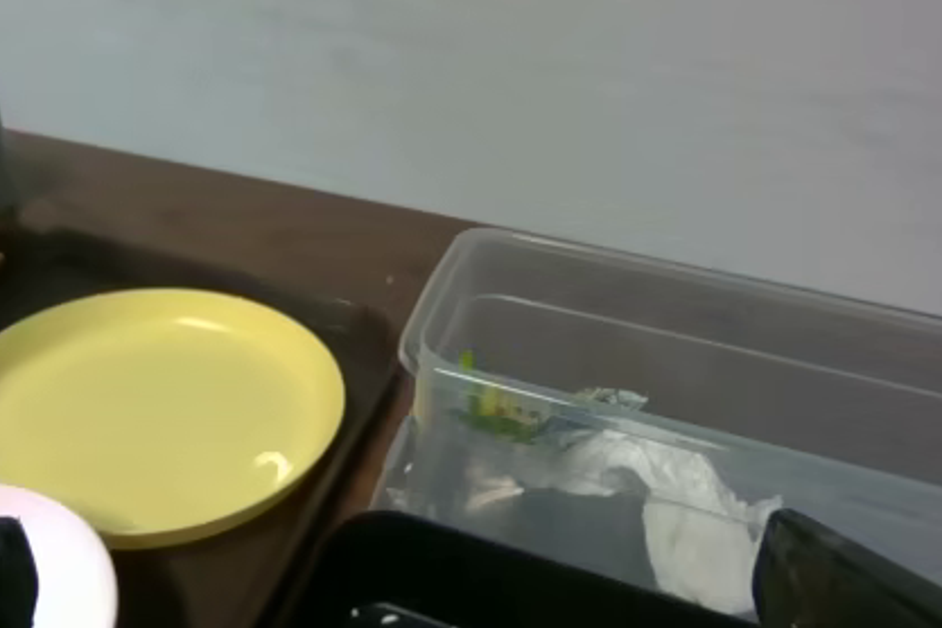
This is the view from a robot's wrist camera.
Relative to the end effector, the plate seen at 147,405 falls on the left.
The forward distance from the fingertips along the gripper's pointing direction to the plate seen at 147,405 is 24 cm.
